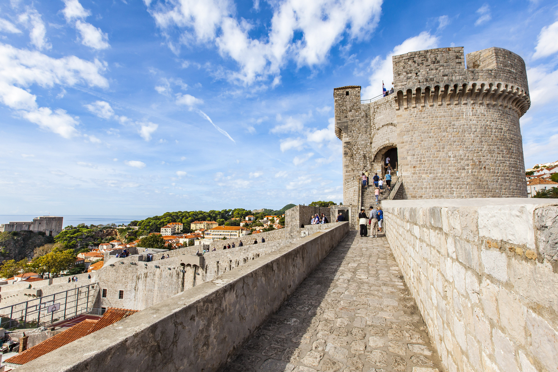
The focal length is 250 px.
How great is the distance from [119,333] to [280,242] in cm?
1395

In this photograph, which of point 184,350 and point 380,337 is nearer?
point 184,350

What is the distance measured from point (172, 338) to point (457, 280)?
2049 mm

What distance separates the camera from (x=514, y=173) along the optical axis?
15.0m

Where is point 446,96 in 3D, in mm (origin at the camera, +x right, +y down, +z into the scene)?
(9899, -5288, 14969)

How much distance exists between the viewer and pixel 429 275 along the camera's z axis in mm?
2740

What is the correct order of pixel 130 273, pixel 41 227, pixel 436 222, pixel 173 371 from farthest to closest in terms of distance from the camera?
pixel 41 227
pixel 130 273
pixel 436 222
pixel 173 371

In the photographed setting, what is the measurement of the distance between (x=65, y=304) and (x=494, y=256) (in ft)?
95.6

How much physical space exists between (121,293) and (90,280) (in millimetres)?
4796

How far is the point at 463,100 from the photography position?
1490cm

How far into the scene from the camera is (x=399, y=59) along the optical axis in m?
15.4

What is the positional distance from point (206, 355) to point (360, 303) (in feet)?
8.41

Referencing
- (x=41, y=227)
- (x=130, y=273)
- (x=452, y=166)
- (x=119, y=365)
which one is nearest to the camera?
(x=119, y=365)

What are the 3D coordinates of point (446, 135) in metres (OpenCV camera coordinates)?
(9.98, -2.99, 15.05)

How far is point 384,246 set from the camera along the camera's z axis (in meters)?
8.52

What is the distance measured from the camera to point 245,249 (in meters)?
16.5

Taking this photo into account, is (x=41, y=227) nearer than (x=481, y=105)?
No

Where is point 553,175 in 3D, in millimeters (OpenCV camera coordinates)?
(57109, -2091, 52625)

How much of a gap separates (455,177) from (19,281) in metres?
43.7

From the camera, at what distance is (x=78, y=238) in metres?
73.6

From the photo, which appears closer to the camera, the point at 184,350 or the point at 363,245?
the point at 184,350

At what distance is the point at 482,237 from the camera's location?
1425 millimetres

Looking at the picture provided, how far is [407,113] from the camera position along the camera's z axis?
15828 mm
